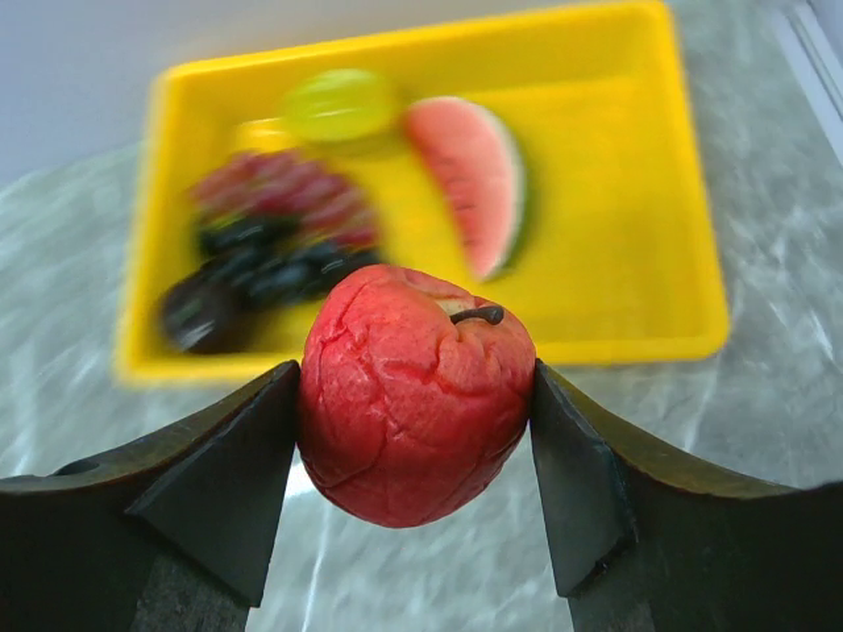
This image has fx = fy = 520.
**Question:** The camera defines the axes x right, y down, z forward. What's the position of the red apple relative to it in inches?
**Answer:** (-0.3, 0.8, 4.5)

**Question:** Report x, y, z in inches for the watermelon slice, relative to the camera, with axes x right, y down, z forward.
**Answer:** (1.0, -3.7, 14.3)

